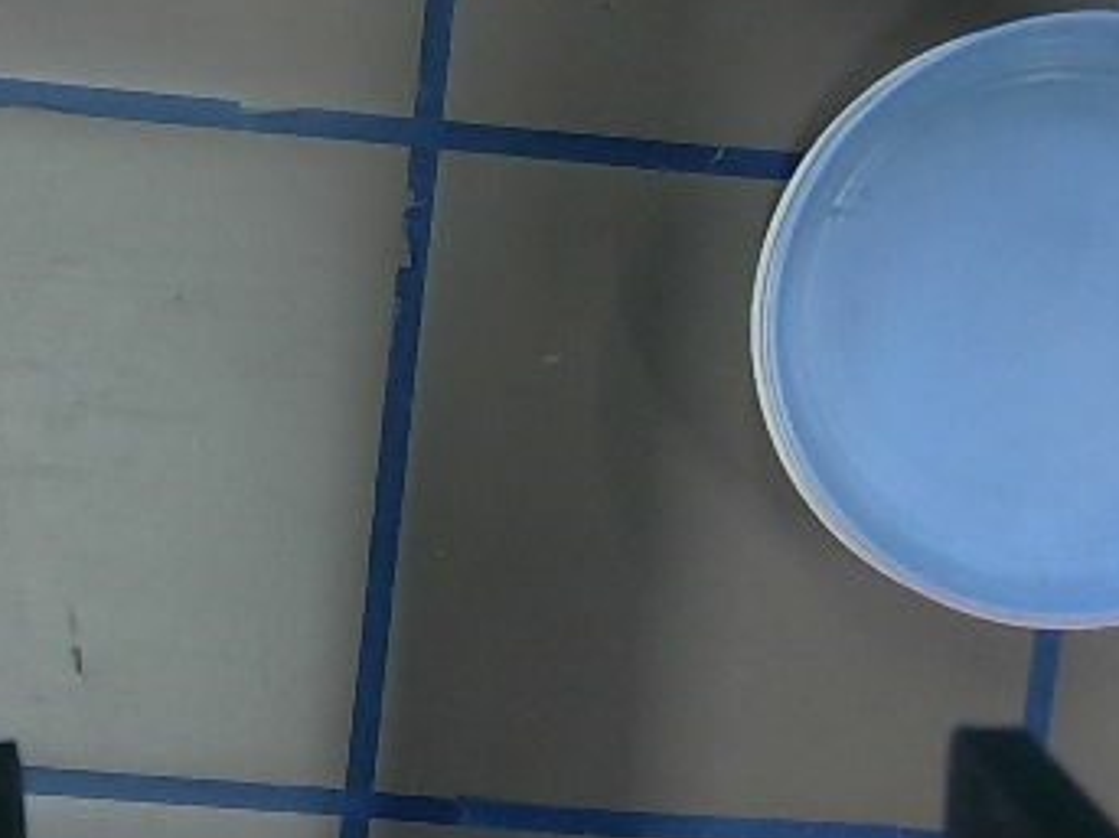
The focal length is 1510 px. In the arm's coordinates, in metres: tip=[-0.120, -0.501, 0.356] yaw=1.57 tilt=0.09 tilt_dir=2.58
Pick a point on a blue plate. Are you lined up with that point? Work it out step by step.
Blue plate: at (1061, 269)
Where the gripper would land: (355, 352)
Error right in the image ≈ 0.243 m
Error up in the image ≈ 0.024 m
Image right, in the arm's axes = (cos(yaw), sin(yaw)) = (cos(1.57), sin(1.57)) = (0.001, 1.000)
Image up, in the arm's axes = (-sin(yaw), cos(yaw)) = (-1.000, 0.001)
Move = error right × image right + error up × image up = 0.243 × (0.001, 1.000) + 0.024 × (-1.000, 0.001) = (-0.024, 0.243) m
Target = tip + move = (-0.120, -0.501) + (-0.024, 0.243) = (-0.144, -0.258) m
Length of the move = √((-0.024)² + 0.243²) = 0.244 m
Lined up (within 0.02 m)? 0.244 ≥ 0.02, so no
